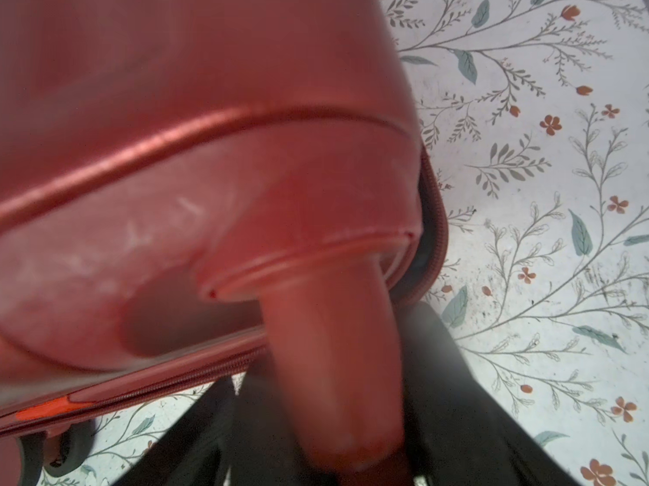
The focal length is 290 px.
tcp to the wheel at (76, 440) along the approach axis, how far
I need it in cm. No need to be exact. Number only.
10
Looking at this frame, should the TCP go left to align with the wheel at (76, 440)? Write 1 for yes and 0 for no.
1
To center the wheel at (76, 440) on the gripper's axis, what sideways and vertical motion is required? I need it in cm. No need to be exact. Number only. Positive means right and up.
[-26, -21]
